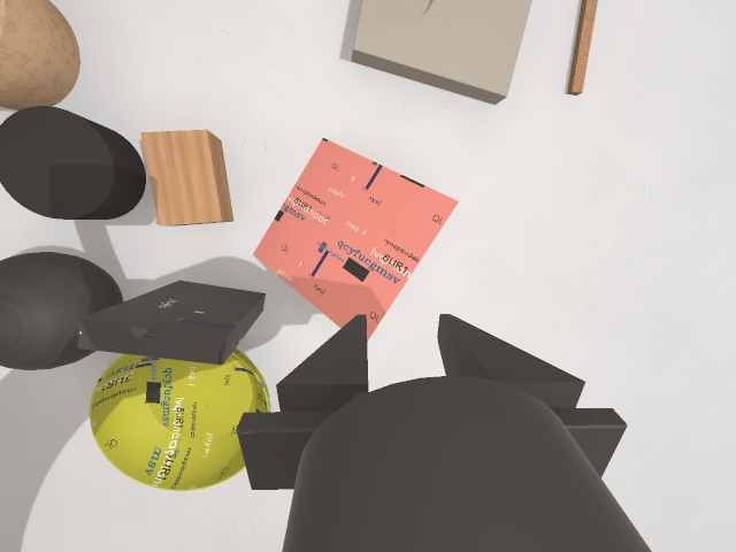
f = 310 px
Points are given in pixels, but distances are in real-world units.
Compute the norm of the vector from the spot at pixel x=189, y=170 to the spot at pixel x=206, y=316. 3.5 inches
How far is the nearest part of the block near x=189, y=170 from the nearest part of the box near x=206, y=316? 1.5 inches
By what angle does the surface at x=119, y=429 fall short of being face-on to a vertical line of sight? 62°
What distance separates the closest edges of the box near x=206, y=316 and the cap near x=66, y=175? 2.1 inches
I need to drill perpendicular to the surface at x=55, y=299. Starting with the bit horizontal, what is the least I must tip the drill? 40°
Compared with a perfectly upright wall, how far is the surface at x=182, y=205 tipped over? 90°
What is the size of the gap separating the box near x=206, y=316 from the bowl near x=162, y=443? 0.5 inches
